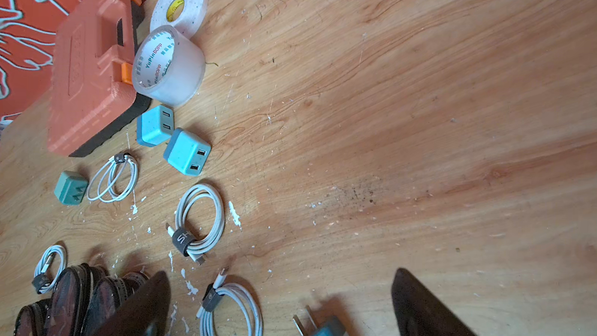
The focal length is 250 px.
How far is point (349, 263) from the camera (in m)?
0.210
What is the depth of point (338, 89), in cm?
25.3
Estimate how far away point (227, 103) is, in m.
0.320
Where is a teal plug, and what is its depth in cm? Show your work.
Position in the image: (71, 185)
Endpoints: (57, 183), (84, 194)
Apparent size = sqrt((84 - 57)^2 + (194 - 183)^2) = 29 px
Real size ≈ 4.6 cm
Depth = focal length * real size / apparent size = 250 * 4.6 / 29 = 39.7 cm
